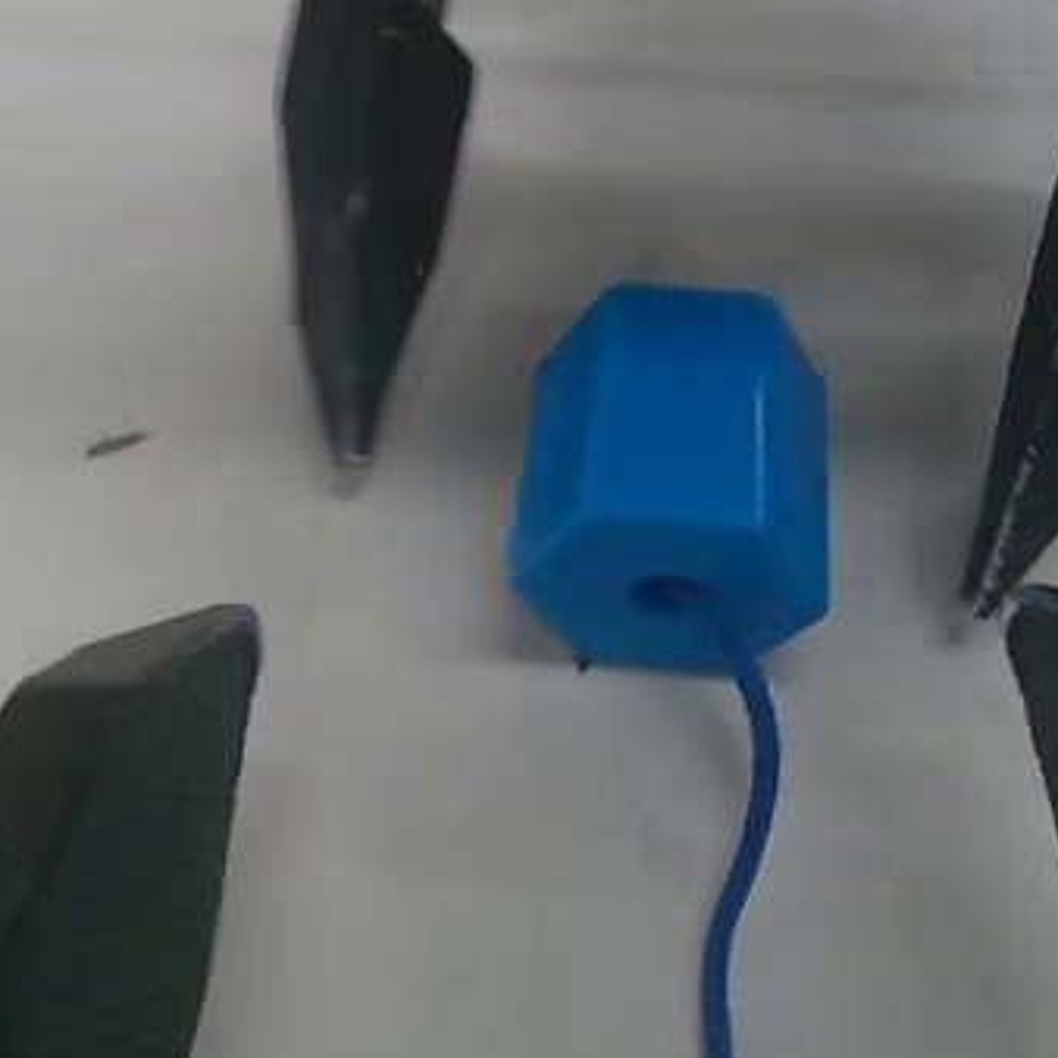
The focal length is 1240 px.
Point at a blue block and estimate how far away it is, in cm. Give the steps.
Position in the image: (680, 424)
Edges: (669, 289), (669, 668)
Apparent span = 668 - 289 = 379 px
Actual span: about 3.9 cm
Distance = focal length * actual span / apparent span = 1240 * 3.9 / 379 = 12.8 cm
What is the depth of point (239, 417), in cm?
15.1
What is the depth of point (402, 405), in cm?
15.2
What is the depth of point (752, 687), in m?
0.120
